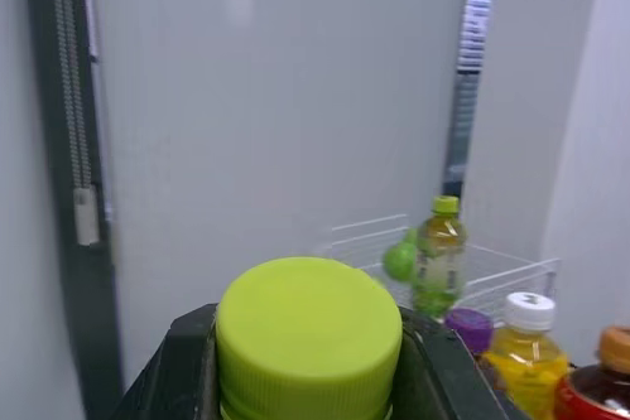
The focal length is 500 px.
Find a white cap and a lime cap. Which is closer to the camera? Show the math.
White cap: pixel (527, 312), depth ≈ 33.9 cm
Lime cap: pixel (308, 328), depth ≈ 7.9 cm
Depths: 7.9 < 33.9
Answer: lime cap
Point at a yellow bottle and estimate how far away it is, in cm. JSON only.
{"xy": [527, 357], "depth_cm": 34.3}
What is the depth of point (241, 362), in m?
0.075
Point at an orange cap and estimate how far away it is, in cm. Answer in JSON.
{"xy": [625, 347], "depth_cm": 29.1}
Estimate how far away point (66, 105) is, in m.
0.623
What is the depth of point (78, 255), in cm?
69.9
